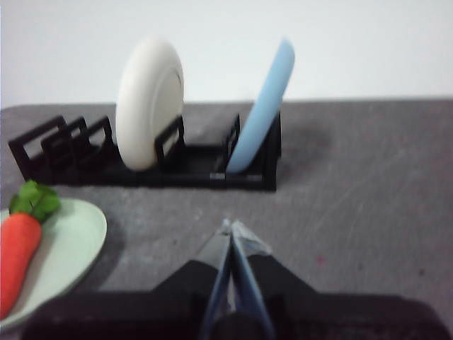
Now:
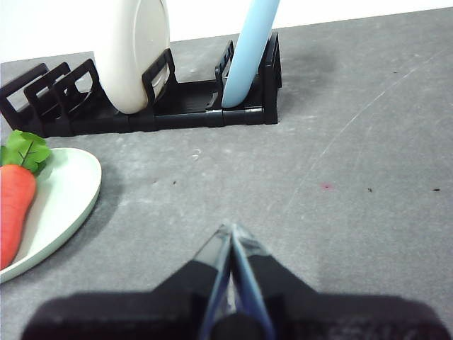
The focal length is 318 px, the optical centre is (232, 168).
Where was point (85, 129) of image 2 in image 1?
[93, 180]
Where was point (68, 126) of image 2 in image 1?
[77, 176]
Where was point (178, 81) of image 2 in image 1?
[186, 143]
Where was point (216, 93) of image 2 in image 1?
[220, 158]
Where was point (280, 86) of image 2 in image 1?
[280, 156]
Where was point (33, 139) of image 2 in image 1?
[45, 191]
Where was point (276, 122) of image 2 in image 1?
[274, 190]
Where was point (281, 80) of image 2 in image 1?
[281, 151]
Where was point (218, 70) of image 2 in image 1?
[225, 139]
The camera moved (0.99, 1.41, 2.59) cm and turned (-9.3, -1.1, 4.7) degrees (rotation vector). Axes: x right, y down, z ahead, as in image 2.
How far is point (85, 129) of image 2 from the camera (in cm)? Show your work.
In image 1: (93, 180)
Lens distortion: small
With the camera's turn undone = (93, 180) rotated by (9.3, 1.1, -4.7) degrees = (99, 139)
Parallax in x = 99 - 85 = 14 px
Pixels from centre = 99 - 232 = -133 px
Depth = (focal length * move right - pixels from centre * move ahead) / parallax = (318 * 0.99 - (-133) * 2.59) / 14 = (314.82 - (-344.47)) / 14 = 659.29 / 14 = 47.1 cm
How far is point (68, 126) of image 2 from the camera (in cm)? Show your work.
In image 1: (77, 176)
Lens distortion: small
With the camera's turn undone = (77, 176) rotated by (9.3, 1.1, -4.7) degrees = (83, 137)
Parallax in x = 83 - 68 = 15 px
Pixels from centre = 83 - 232 = -149 px
Depth = (focal length * move right - pixels from centre * move ahead) / parallax = (318 * 0.99 - (-149) * 2.59) / 15 = (314.82 - (-385.91)) / 15 = 700.73 / 15 = 46.7 cm
